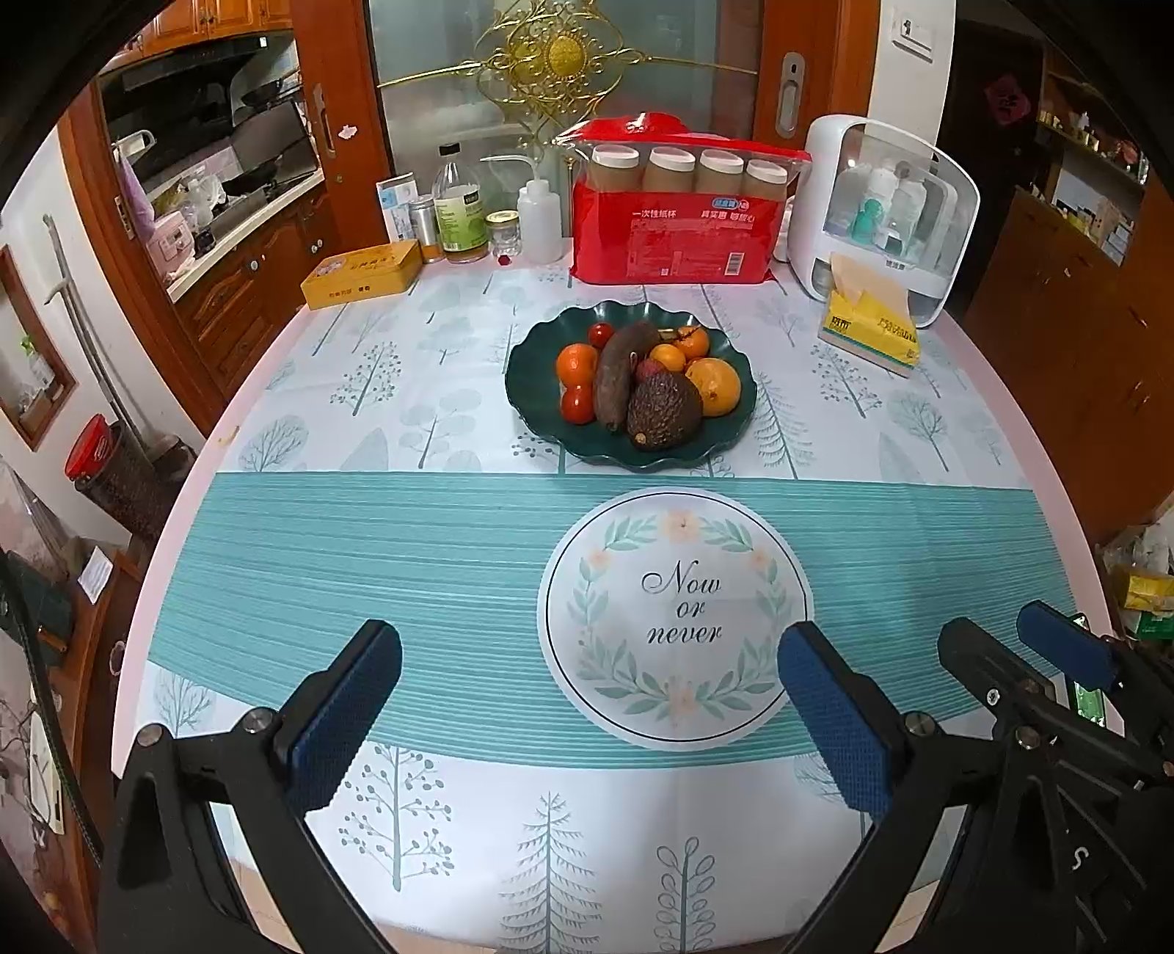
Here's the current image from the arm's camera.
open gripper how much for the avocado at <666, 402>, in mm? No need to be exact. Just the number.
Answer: 65
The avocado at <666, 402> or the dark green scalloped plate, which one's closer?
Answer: avocado
